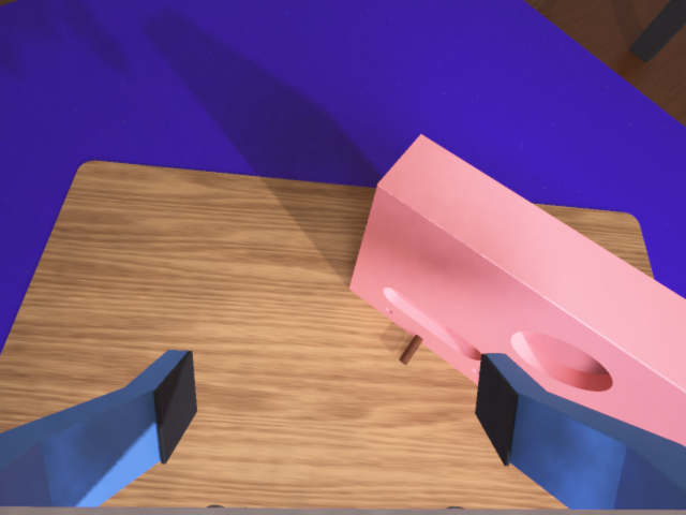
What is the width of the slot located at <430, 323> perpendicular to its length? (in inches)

About 1 in.

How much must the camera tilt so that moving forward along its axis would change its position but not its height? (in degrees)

About 67 degrees.

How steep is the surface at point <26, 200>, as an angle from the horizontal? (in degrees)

About 0 degrees.

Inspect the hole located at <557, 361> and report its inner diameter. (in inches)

About 2 in.

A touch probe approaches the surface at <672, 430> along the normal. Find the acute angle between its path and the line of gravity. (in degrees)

About 90 degrees.

